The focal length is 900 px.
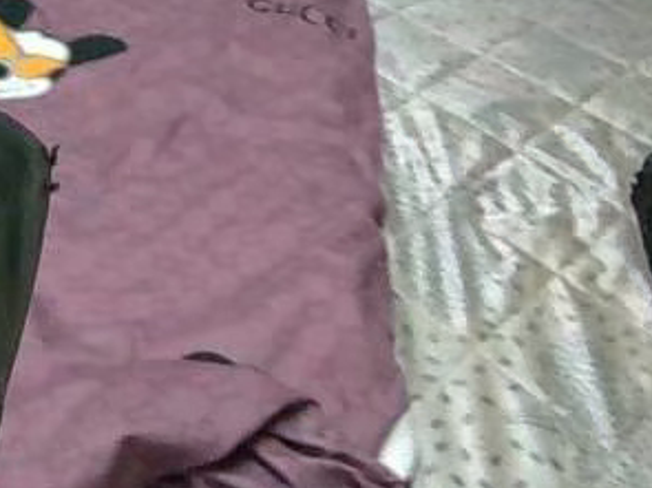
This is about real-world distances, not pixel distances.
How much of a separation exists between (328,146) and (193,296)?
16.7 centimetres

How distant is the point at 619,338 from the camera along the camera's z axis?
59.1cm

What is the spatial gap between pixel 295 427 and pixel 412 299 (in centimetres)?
18.9

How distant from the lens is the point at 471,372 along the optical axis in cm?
55.5

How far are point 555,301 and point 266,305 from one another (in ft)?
0.657

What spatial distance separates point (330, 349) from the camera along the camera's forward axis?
1.660 ft

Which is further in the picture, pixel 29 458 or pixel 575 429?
pixel 575 429

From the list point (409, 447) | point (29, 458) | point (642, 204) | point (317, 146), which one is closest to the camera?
point (642, 204)

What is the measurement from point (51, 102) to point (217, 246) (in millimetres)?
186

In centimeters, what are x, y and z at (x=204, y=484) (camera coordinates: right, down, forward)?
(-5.3, 10.1, 40.1)

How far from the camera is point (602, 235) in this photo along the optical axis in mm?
658

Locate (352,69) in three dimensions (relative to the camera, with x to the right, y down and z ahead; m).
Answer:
(0.021, -0.141, 0.724)

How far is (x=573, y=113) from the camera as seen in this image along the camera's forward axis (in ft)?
2.488

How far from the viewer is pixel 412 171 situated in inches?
26.68

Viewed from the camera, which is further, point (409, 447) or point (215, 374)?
point (409, 447)

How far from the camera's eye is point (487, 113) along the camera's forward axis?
0.741 meters

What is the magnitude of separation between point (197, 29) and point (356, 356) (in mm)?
343

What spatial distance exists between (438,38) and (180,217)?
13.74 inches

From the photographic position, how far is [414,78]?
2.501 feet

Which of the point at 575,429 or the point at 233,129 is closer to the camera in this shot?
the point at 575,429

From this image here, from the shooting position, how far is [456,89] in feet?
2.495

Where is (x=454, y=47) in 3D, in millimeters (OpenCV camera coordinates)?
(114, -176, 805)

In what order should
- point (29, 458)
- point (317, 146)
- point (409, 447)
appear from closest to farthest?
point (29, 458)
point (409, 447)
point (317, 146)
